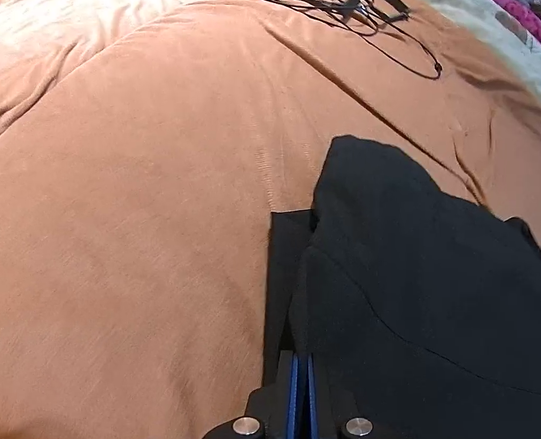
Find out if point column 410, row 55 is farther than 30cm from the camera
yes

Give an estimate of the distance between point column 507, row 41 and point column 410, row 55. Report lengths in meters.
I get 0.535m.

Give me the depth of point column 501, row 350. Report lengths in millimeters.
About 160mm.

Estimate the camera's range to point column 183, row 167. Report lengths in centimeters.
Its depth is about 19.9cm.

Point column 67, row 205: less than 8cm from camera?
no

